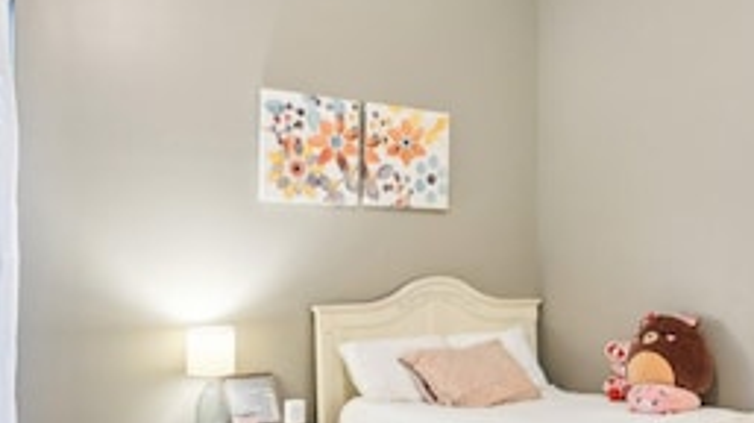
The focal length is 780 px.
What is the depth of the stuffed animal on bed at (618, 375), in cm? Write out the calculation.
Edges: (617, 340), (616, 402)
Actual size ≈ 28.7 cm
Size in pixels = sqrt((617 - 616)^2 + (402 - 340)^2) = 62 px
Depth = focal length * actual size / size in pixels = 780 * 28.7 / 62 = 361.1 cm
